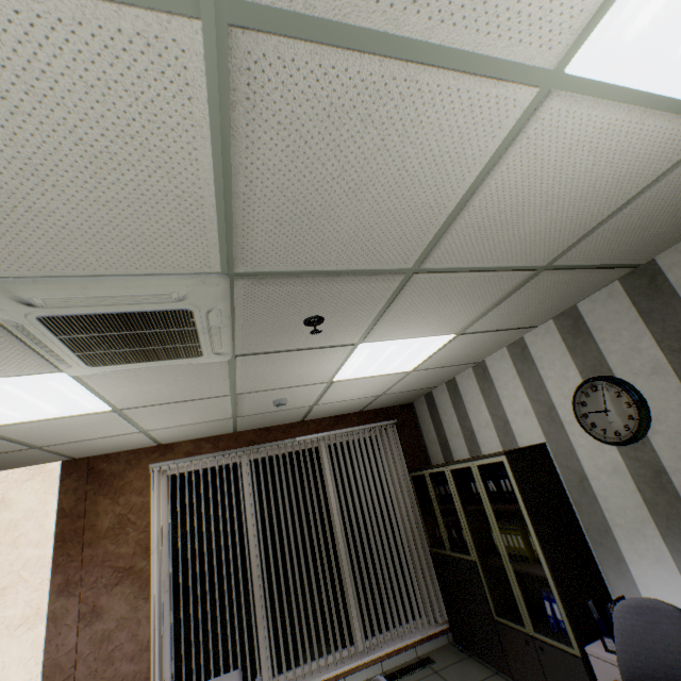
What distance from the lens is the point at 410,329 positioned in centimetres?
276

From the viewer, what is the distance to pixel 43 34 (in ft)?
2.39

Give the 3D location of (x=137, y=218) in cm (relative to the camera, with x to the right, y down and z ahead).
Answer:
(-72, -43, 121)

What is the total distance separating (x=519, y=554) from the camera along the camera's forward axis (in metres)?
3.52

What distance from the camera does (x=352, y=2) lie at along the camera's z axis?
79 centimetres

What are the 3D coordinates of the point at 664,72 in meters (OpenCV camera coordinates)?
(1.07, -0.89, 1.13)

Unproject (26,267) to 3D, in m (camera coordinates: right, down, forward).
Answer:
(-1.21, -0.28, 1.31)

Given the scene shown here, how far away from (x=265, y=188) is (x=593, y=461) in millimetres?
3553

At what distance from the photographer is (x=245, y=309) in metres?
1.93

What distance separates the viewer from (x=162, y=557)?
4.14m

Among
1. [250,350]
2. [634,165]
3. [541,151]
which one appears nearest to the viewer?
[541,151]

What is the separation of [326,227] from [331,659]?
17.8 ft

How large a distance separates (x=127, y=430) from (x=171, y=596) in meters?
2.09

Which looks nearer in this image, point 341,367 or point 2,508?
point 341,367

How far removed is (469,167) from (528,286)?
4.85 ft

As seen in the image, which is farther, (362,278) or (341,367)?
(341,367)

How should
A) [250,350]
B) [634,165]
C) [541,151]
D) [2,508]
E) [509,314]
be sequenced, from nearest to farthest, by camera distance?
[541,151] < [634,165] < [250,350] < [509,314] < [2,508]

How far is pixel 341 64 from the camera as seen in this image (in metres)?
0.90

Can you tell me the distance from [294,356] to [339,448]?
2939mm

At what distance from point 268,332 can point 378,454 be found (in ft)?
12.4

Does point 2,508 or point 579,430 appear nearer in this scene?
point 579,430

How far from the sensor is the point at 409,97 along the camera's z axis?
1.02m

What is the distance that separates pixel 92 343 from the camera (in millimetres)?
1805
